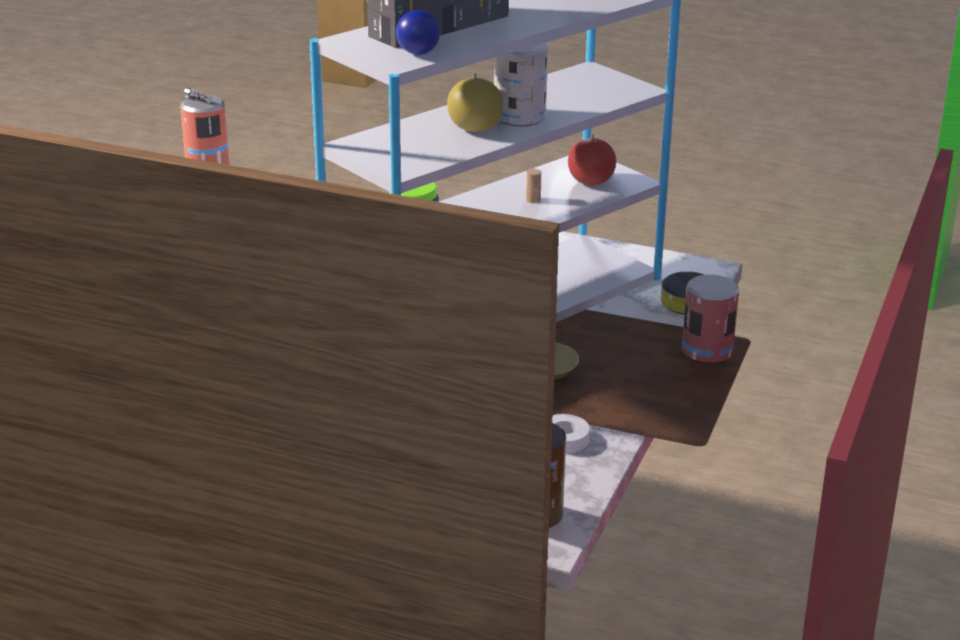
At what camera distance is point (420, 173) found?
2102 mm

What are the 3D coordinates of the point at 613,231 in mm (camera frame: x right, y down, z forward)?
(358, -237, 4288)

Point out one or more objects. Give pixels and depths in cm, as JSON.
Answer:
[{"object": "ball", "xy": [418, 32], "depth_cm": 202.7}, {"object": "cylinder", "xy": [533, 185], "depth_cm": 236.0}]

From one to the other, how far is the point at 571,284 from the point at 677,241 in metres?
1.82

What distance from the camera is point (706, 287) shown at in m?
2.26

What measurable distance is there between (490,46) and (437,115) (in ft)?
0.69

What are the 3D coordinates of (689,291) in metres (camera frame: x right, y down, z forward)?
(0.296, -0.040, 2.260)

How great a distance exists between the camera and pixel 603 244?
101.97 inches

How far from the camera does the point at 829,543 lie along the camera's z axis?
1.71m

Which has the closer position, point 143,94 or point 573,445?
point 573,445

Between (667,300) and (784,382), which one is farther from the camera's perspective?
(784,382)

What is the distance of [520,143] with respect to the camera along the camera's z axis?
7.212 ft

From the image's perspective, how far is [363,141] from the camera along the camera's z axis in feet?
7.20

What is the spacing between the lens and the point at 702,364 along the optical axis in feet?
7.52

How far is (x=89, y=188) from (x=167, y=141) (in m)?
3.17

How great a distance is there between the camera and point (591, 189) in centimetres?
241.9

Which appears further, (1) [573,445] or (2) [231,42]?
(2) [231,42]

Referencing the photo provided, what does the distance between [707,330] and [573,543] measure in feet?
1.55
